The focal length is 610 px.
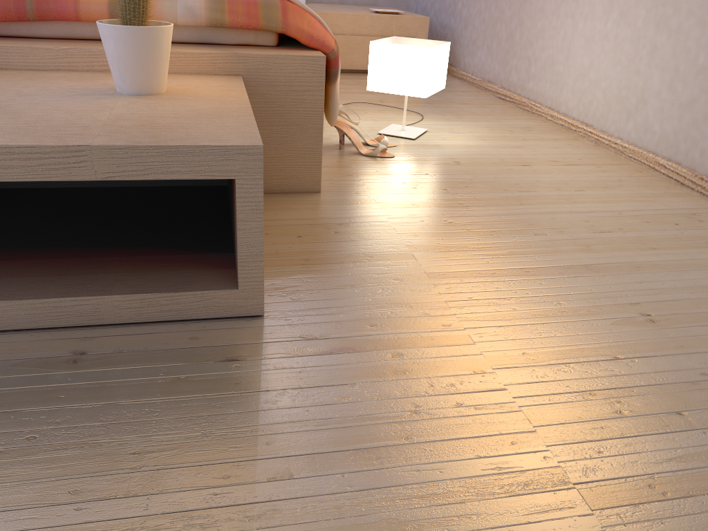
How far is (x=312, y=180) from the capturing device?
5.45 feet

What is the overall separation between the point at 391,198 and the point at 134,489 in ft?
3.66

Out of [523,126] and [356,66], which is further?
[356,66]

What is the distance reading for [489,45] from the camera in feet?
10.8

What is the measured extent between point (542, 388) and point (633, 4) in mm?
1798

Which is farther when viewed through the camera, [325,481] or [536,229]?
[536,229]

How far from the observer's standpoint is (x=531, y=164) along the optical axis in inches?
80.9

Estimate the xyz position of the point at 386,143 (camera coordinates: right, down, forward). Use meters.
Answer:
(0.11, -0.43, 2.14)

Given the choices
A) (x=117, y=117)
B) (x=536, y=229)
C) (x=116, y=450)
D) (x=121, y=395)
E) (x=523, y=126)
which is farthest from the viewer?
(x=523, y=126)

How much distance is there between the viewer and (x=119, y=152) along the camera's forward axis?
2.96ft

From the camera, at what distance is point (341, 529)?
2.22 feet

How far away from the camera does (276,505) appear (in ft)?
2.30

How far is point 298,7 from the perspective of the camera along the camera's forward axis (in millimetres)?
1605

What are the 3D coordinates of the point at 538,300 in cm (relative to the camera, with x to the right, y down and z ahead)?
(36, 7, 119)

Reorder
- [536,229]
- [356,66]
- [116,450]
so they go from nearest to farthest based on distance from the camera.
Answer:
[116,450] < [536,229] < [356,66]

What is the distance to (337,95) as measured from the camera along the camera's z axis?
5.46 feet

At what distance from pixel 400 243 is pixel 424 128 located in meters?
1.18

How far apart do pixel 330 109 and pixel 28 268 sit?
2.95ft

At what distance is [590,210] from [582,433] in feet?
3.19

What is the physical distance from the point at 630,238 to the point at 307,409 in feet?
3.35

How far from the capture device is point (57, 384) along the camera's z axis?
0.87m

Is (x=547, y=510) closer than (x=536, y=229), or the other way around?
(x=547, y=510)

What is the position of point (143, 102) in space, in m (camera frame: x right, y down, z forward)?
(-0.40, -0.31, 1.16)
